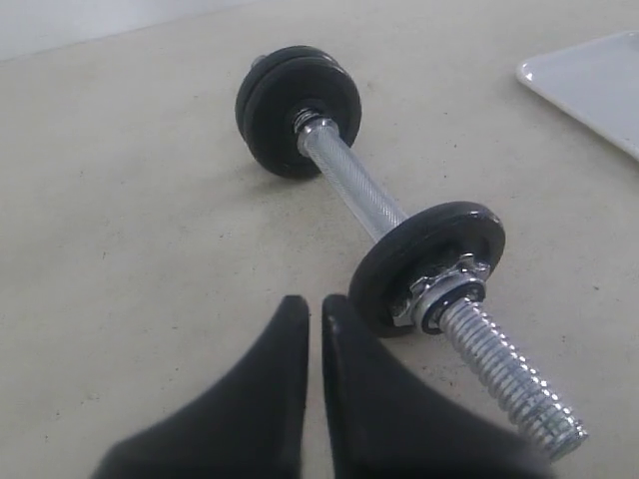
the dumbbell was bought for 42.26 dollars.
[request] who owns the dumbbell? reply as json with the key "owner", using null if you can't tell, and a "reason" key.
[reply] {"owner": null, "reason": "can't tell who owns it from a photo"}
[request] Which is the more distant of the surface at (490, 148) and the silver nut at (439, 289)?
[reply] The surface at (490, 148).
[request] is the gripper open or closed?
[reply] it's nearly closed, with just a narrow gap between the fingers.
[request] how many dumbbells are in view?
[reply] there's one dumbbell.
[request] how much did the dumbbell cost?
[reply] it cost 42.26 dollars.
